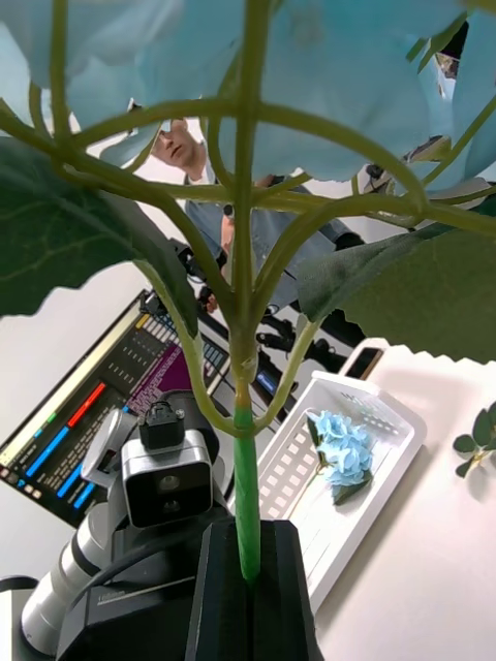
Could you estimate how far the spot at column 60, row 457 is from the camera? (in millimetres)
approximately 1766 mm
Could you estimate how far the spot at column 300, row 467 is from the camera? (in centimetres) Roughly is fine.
approximately 81 cm
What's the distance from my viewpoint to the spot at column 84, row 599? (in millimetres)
approximately 198 mm
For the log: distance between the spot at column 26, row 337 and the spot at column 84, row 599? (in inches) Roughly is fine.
approximately 75 in
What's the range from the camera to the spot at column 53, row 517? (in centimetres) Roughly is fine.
approximately 171 cm
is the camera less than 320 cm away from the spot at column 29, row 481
yes
